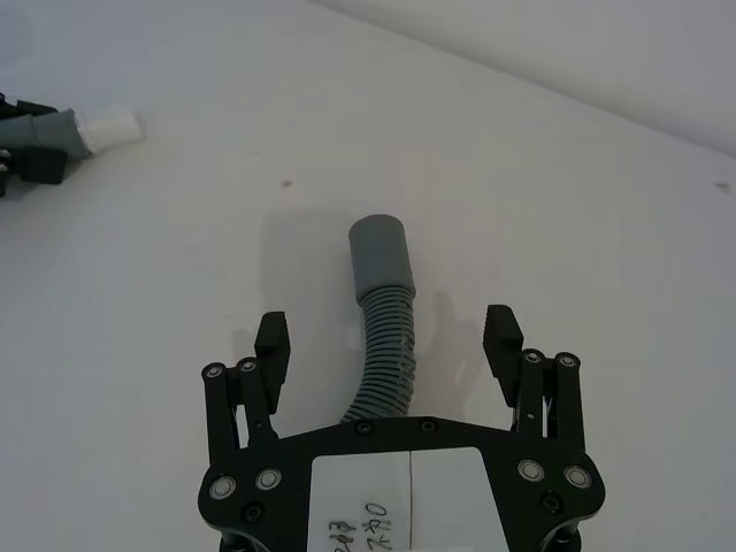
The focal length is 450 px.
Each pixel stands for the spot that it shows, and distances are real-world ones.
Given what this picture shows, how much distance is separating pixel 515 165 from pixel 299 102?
152 mm

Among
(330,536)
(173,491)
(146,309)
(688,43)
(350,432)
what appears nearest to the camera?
(330,536)

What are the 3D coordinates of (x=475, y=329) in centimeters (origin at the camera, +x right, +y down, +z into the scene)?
(5.8, 2.8, 24.1)

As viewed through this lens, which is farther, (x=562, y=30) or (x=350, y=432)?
(x=562, y=30)

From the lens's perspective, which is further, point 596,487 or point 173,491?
point 173,491

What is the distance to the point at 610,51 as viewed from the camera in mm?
318

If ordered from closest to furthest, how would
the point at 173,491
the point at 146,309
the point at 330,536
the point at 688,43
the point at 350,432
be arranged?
the point at 330,536 < the point at 350,432 < the point at 173,491 < the point at 146,309 < the point at 688,43

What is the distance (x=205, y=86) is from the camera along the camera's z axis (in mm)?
312

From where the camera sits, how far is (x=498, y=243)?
269 millimetres

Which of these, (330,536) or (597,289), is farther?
(597,289)

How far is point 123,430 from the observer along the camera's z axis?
0.213 metres

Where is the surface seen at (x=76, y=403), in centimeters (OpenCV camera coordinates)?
(-14.1, 6.2, 21.8)

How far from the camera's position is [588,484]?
102 mm

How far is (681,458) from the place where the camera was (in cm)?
21.0

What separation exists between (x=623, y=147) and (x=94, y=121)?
34.3 cm

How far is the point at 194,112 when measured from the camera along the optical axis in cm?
30.3

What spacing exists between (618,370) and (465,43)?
0.271m

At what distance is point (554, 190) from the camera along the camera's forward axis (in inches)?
11.34

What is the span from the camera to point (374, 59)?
33.6cm

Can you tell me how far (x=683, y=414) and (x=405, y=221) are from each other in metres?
0.175

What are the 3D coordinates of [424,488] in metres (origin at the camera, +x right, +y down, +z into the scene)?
(0.013, 0.048, 0.102)

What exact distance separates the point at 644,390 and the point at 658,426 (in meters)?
0.017

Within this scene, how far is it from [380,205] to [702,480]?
213mm
